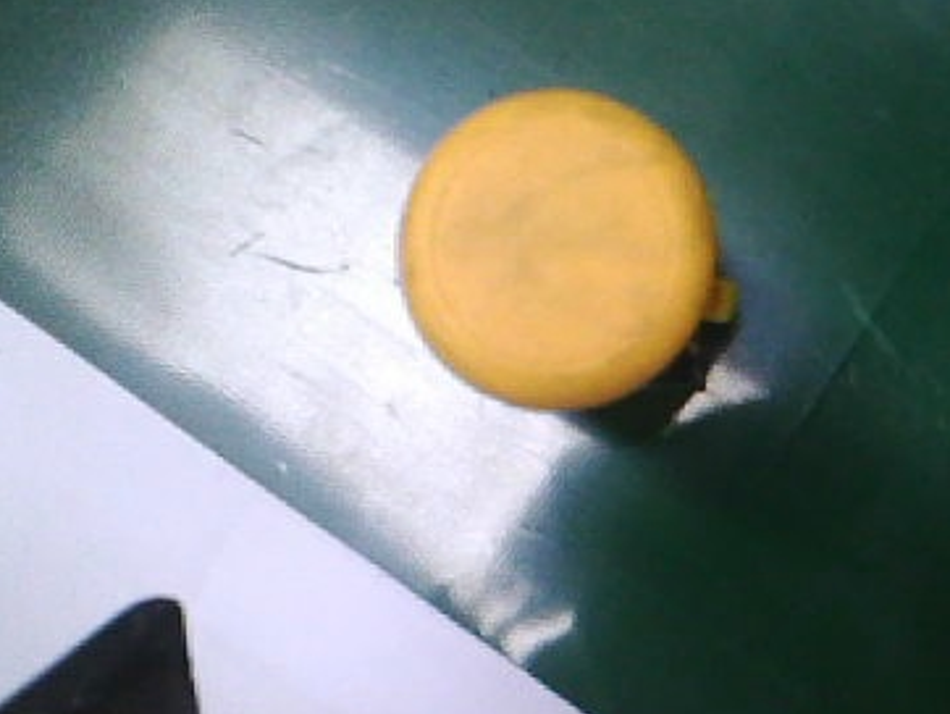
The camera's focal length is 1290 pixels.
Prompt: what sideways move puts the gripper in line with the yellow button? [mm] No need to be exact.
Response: 9 left

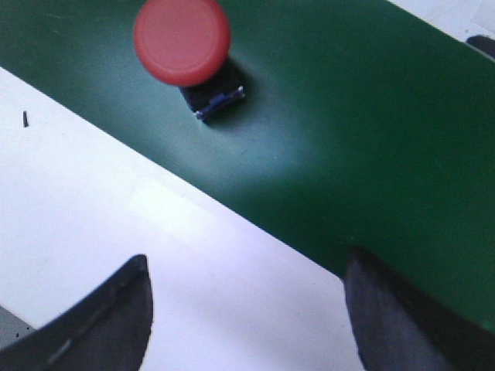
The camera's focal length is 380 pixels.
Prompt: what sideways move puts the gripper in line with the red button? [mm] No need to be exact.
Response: 24 left

